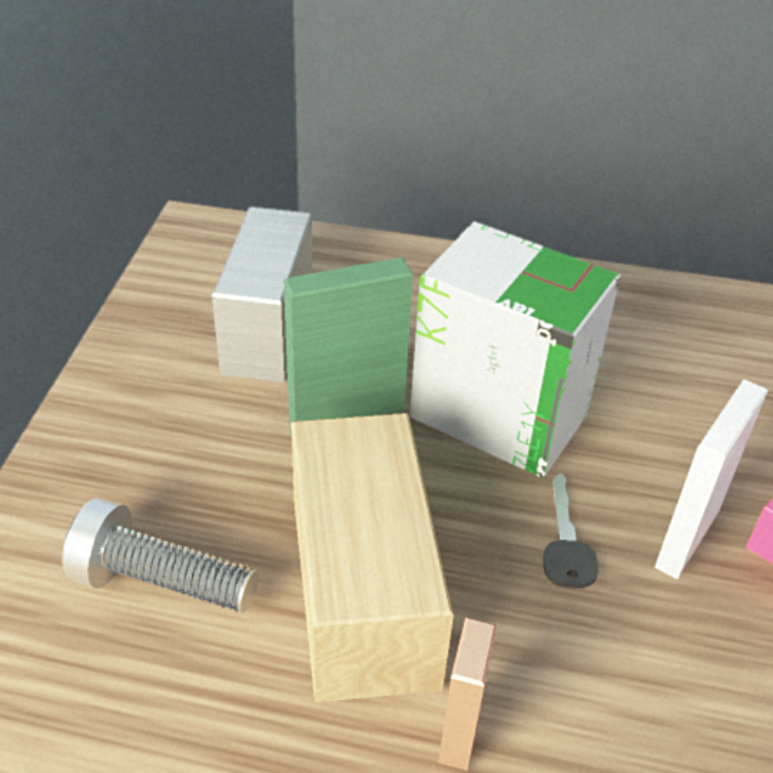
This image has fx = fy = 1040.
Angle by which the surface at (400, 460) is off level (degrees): 0
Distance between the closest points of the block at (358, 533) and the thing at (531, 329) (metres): 0.037
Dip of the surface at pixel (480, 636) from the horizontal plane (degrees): 0
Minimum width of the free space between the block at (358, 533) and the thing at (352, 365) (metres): 0.026
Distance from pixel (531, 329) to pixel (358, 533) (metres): 0.097
